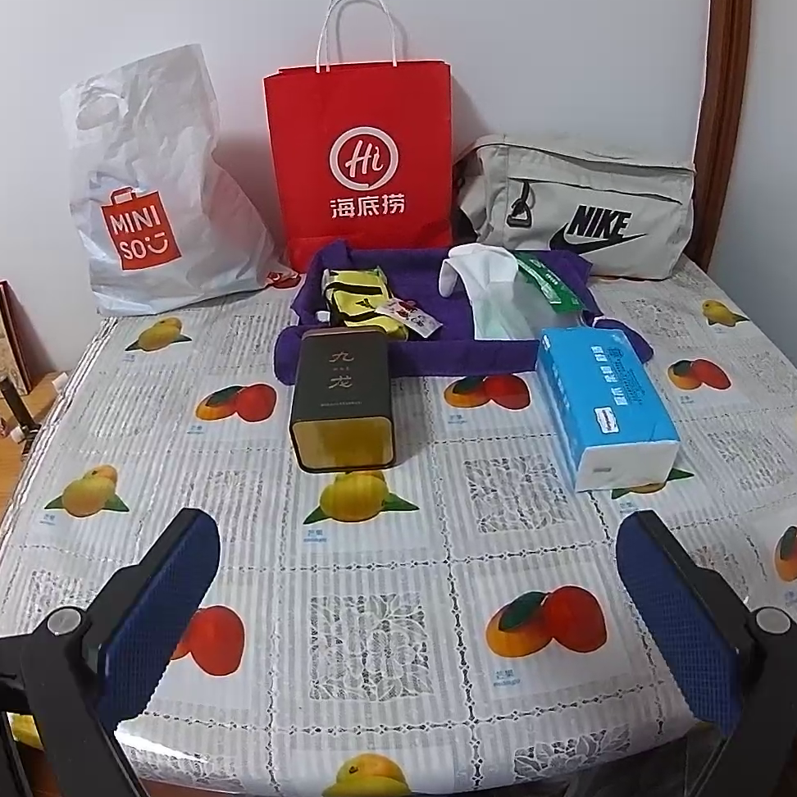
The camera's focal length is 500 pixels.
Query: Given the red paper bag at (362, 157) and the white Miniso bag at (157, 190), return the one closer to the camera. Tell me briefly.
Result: Looks like the white Miniso bag.
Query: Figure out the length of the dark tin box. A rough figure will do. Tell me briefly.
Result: I'd put the dark tin box at 13 centimeters.
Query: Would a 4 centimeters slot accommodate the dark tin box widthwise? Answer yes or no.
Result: no
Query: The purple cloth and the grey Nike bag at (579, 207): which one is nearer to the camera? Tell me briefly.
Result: Going with the purple cloth.
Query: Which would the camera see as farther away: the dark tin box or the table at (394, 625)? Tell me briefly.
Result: It would be the dark tin box.
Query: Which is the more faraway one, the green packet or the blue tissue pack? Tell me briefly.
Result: Looks like the green packet.
